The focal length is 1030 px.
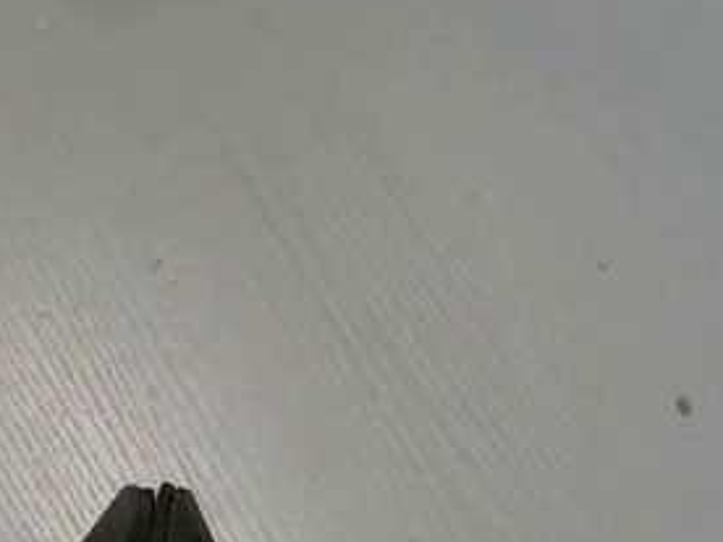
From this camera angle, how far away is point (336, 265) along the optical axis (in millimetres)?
342

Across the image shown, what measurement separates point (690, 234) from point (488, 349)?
3.90 inches

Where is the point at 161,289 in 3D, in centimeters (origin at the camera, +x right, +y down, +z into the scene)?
(-6.2, 0.6, 31.6)

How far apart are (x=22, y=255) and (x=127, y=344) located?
42 millimetres

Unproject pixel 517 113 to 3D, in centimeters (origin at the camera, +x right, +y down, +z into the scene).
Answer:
(5.5, -5.6, 39.3)

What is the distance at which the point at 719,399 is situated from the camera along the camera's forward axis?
1.231 feet

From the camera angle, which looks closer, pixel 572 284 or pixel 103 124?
pixel 103 124

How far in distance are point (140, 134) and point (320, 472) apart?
124mm

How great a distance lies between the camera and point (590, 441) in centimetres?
35.0

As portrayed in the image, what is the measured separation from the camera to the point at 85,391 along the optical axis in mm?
295

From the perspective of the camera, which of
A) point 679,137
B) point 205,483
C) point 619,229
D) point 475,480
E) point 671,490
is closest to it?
point 205,483

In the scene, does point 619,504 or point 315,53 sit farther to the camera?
point 315,53

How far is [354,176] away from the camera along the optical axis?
35.8 cm

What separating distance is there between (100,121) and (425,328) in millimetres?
125

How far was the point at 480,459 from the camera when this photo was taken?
13.10 inches

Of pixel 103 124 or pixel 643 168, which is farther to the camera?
pixel 643 168

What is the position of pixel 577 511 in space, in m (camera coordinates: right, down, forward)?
(0.069, 0.078, 0.338)

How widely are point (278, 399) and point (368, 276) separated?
0.178 ft

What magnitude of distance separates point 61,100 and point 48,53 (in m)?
0.018

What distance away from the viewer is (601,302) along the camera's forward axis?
373 mm

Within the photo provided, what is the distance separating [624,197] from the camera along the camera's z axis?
395 millimetres

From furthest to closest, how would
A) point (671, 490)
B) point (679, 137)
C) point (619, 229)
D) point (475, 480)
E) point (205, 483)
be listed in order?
point (679, 137)
point (619, 229)
point (671, 490)
point (475, 480)
point (205, 483)

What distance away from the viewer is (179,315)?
1.034 ft
